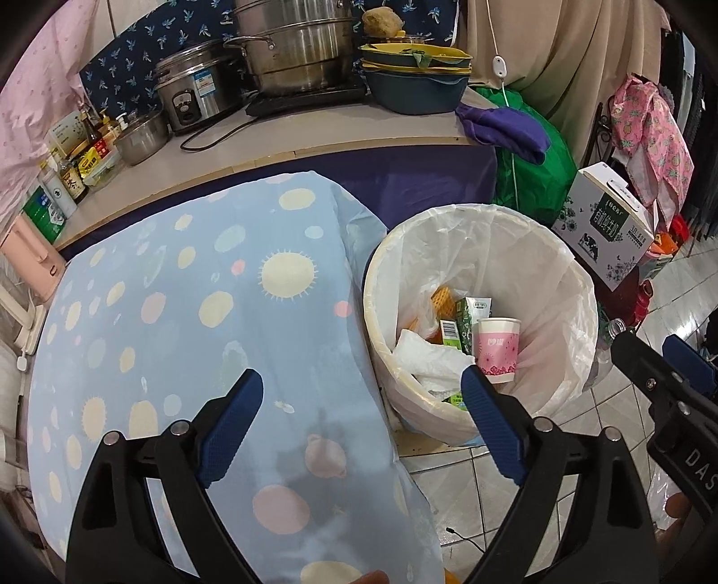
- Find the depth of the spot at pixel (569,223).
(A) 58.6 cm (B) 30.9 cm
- (A) 58.6 cm
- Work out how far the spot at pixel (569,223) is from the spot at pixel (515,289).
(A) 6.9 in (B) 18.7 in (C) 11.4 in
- (B) 18.7 in
